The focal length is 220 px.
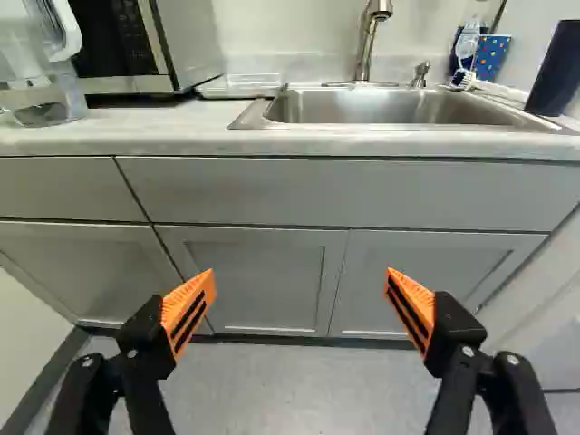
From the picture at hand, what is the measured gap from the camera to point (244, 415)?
27.39 inches

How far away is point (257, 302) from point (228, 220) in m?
0.313

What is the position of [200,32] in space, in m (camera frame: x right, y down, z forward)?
(-0.275, -0.546, 0.591)

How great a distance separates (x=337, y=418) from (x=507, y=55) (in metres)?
1.231

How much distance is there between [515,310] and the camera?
56.6 centimetres

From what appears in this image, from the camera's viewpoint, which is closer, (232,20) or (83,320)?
(232,20)

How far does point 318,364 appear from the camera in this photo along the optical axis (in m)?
0.812

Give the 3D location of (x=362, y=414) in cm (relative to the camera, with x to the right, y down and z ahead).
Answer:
(21.0, 61.7, 70.2)

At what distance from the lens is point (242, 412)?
701 millimetres

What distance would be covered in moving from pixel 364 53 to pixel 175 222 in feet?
2.371

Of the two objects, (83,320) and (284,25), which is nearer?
(284,25)

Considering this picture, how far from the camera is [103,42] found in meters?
0.430

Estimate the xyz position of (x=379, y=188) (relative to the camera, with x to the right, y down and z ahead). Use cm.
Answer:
(14.9, -7.3, 40.1)

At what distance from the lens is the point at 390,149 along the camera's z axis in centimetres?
36.3

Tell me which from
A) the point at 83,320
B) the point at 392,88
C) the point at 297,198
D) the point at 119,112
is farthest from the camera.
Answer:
the point at 83,320

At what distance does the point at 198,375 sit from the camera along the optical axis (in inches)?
30.70

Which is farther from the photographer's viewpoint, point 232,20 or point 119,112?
point 232,20

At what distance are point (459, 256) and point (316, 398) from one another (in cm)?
65.1

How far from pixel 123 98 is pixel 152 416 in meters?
0.793

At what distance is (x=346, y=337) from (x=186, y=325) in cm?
78.8

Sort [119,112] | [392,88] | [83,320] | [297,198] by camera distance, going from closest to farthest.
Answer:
[297,198]
[119,112]
[392,88]
[83,320]

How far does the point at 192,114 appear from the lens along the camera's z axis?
1.511 ft

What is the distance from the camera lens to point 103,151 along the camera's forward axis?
380 mm
